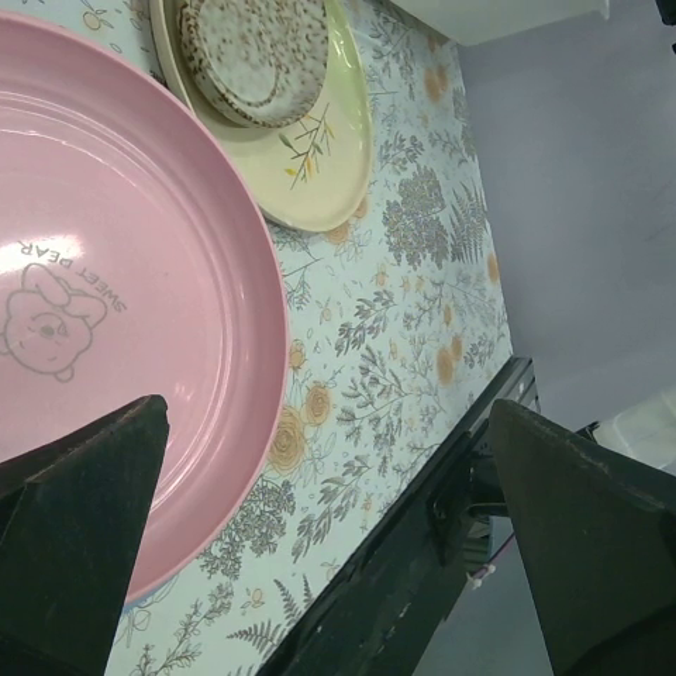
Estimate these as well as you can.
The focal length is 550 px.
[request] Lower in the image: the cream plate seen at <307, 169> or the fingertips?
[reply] the fingertips
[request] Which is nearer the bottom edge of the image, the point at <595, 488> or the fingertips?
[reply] the point at <595, 488>
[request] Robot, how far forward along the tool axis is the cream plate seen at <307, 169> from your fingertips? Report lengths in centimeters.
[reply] 25.0
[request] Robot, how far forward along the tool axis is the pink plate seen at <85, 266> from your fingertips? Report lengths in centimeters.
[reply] 7.4
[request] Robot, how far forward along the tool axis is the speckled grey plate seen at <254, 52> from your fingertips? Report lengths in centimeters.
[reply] 26.2
